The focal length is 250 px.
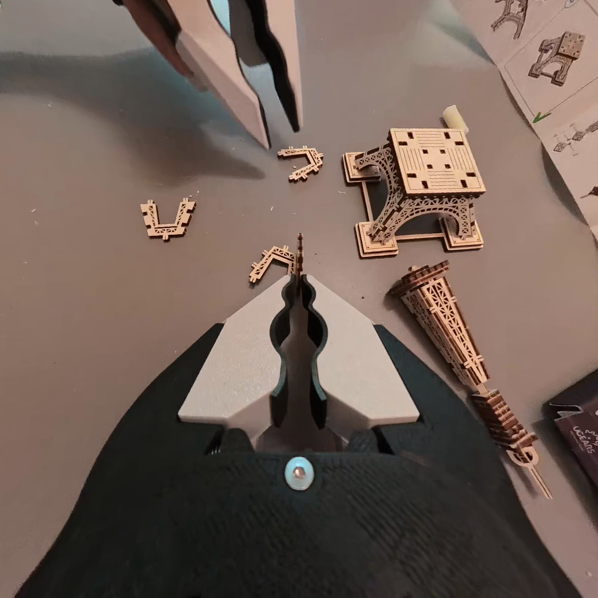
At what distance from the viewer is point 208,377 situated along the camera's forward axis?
0.07 meters

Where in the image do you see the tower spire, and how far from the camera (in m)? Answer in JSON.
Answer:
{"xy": [453, 349], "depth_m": 0.134}

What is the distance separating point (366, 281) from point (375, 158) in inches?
3.18

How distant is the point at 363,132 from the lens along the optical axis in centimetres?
19.8

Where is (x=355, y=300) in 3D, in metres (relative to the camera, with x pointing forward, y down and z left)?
(0.157, 0.001, -0.035)

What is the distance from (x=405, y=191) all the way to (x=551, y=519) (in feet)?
0.60

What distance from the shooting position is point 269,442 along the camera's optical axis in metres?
0.13

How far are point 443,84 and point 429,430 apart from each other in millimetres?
283

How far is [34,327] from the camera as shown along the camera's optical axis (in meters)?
0.14

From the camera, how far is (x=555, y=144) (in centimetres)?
19.1

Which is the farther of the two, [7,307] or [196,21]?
[7,307]

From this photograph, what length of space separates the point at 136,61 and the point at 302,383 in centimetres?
29.2

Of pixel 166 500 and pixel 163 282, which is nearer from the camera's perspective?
pixel 166 500

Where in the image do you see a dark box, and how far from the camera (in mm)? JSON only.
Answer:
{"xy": [579, 430], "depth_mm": 124}

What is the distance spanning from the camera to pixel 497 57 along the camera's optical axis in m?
0.22

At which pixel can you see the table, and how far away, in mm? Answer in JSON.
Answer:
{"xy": [97, 323], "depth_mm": 147}

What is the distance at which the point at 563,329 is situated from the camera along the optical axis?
156 mm

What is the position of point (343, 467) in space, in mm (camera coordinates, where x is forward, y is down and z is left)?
(50, 34, -9)

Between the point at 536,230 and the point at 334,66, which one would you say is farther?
the point at 334,66

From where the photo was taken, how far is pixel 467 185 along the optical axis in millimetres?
141
